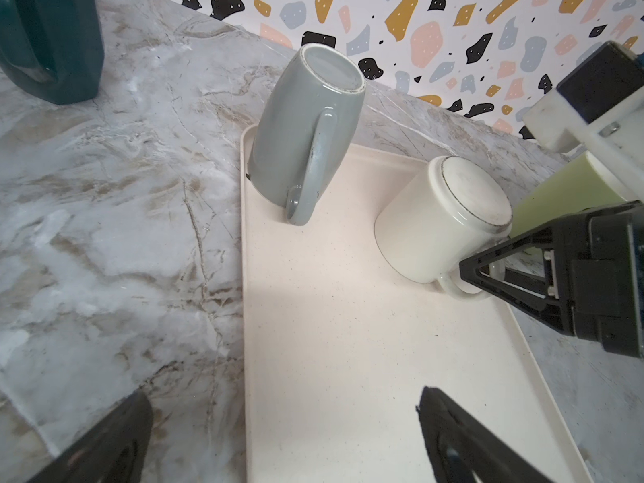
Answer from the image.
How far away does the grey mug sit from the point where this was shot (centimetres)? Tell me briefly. Depth: 19.6 cm.
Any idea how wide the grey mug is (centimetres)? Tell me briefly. Approximately 7.1 cm.
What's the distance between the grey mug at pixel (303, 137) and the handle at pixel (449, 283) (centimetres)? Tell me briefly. approx 18.5 cm
